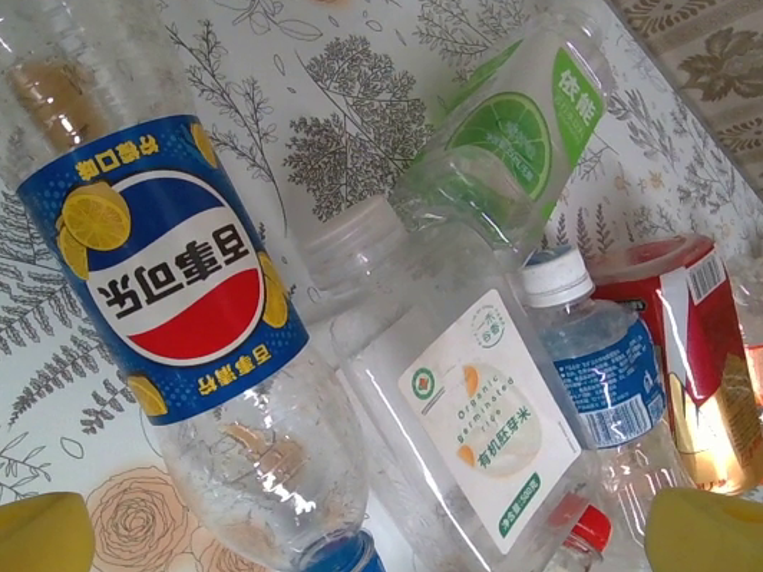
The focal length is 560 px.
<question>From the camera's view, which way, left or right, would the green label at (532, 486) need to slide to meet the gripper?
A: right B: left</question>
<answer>B</answer>
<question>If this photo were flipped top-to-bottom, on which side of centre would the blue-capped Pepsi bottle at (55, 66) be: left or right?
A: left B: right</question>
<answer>A</answer>
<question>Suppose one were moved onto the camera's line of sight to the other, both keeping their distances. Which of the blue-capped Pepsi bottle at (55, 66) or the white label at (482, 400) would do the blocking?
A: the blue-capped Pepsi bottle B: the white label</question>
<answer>A</answer>
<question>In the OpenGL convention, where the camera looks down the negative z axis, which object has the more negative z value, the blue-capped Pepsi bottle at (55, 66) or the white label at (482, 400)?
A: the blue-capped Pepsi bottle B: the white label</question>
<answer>B</answer>
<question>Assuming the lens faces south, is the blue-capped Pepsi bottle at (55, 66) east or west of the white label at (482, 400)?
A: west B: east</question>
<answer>B</answer>
